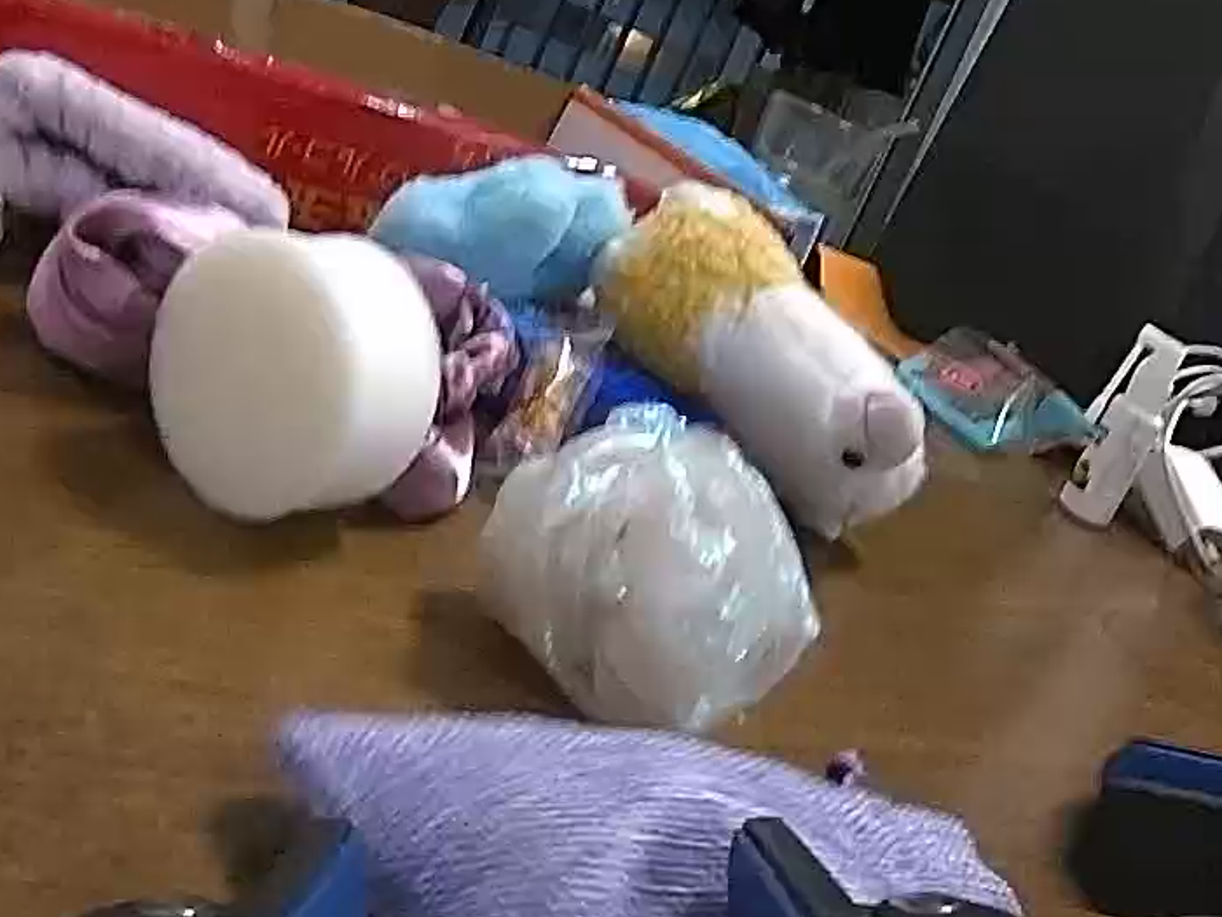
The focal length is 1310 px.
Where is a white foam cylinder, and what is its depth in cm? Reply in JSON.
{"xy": [294, 351], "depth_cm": 25.2}
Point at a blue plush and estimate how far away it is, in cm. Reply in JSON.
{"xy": [526, 226], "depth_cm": 37.0}
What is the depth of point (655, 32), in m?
3.75
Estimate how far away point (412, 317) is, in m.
0.27
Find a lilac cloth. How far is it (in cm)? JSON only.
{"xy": [545, 863], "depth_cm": 15.1}
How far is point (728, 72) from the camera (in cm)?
395.4
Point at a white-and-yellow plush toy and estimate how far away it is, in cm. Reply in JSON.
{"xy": [711, 296], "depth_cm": 37.7}
